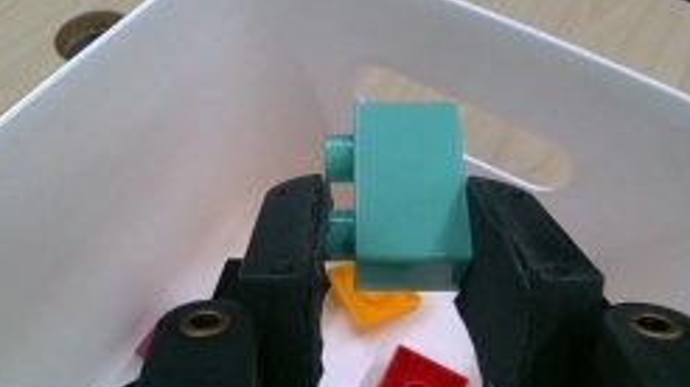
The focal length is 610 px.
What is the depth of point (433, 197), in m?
0.10
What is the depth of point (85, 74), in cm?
16.5
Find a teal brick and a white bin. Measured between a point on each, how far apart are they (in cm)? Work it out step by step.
Teal brick: pixel (405, 197), depth ~ 9.4 cm
White bin: pixel (649, 164), depth ~ 18.6 cm
Gap across the image ~ 8.4 cm
Depth gap = 18.6 - 9.4 = 9.2 cm
Distance = sqrt(gap across the image**2 + depth gap**2) = sqrt(8.4**2 + 9.2**2) = 12.5 cm
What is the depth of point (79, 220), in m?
0.19
